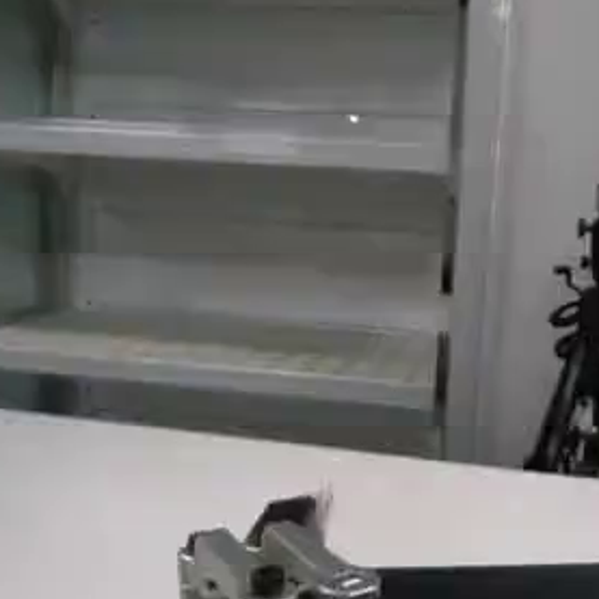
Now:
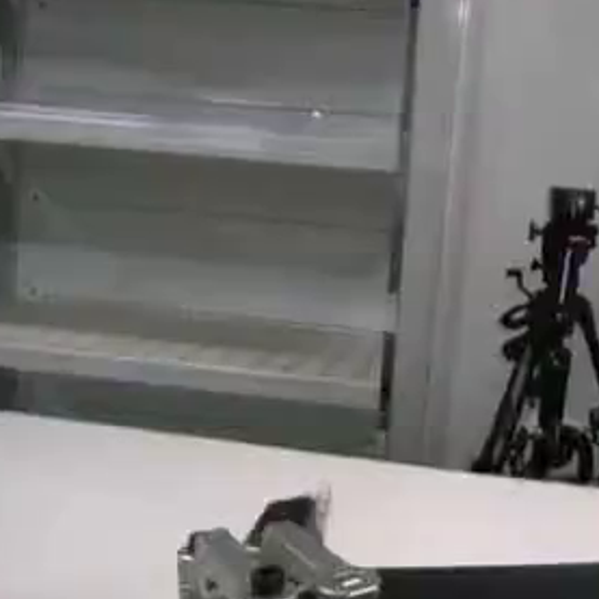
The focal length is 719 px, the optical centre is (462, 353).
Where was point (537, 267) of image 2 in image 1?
[587, 264]
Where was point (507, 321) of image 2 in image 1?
[556, 319]
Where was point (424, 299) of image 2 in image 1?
[472, 299]
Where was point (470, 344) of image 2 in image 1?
[518, 344]
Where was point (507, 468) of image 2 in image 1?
[560, 466]
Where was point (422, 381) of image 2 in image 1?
[472, 381]
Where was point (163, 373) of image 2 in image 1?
[220, 377]
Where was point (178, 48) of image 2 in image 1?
[225, 59]
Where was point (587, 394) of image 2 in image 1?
out of view
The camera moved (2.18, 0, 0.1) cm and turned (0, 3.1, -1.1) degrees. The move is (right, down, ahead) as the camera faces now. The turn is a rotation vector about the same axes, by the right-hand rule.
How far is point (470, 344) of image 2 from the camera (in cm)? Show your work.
Match in image 1: (518, 344)
Lens distortion: small
Corrected for the turn = (518, 344) rotated by (0, -3.1, 1.1) degrees = (479, 345)
Disparity in x = 479 - 470 = 9 px, too small to triangulate
Estimated depth ≈ 161.5 cm
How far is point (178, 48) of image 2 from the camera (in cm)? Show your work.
Match in image 1: (225, 59)
Lens distortion: small
Corrected for the turn = (225, 59) rotated by (0, -3.1, 1.1) degrees = (187, 48)
Disparity in x = 187 - 178 = 9 px, too small to triangulate
Estimated depth ≈ 143.6 cm
